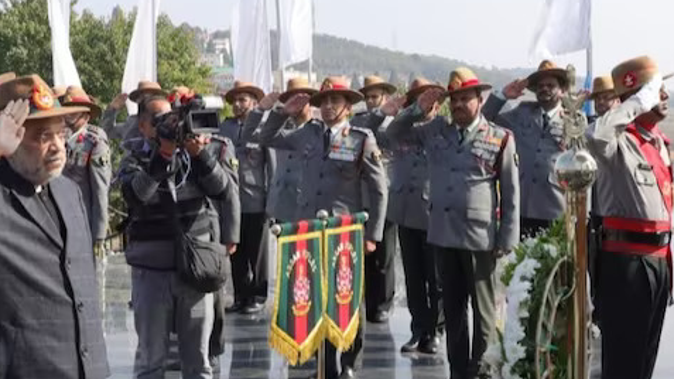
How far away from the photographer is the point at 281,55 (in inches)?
527

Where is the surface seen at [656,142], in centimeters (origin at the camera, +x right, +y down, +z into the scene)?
(140, -21, 607)

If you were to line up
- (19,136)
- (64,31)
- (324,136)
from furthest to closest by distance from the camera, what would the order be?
(64,31)
(324,136)
(19,136)

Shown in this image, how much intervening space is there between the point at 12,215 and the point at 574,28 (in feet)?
21.7

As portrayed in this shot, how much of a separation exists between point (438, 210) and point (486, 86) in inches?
35.1

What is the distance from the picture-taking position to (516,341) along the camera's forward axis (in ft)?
14.8

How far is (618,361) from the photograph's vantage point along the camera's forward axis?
5935mm

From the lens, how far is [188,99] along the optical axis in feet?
21.5

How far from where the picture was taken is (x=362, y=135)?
9133 millimetres

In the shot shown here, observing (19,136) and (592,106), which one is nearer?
(19,136)

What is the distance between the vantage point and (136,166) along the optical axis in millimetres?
6575

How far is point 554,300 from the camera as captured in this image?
4353 mm

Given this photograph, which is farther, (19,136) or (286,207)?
(286,207)

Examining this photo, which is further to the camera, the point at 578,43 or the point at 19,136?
the point at 578,43

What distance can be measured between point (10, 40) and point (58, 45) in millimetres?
39525

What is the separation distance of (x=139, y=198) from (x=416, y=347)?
148 inches

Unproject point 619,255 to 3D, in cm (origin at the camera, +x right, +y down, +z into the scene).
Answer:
(122, 29, 593)

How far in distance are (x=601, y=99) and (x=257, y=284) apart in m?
3.79

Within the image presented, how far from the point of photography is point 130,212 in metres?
6.66

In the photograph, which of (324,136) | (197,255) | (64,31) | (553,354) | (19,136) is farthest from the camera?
(64,31)

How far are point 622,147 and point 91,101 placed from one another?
2811 mm

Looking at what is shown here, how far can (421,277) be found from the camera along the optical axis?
9.92 metres

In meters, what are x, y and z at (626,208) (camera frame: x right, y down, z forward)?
(1.24, 0.08, 5.89)
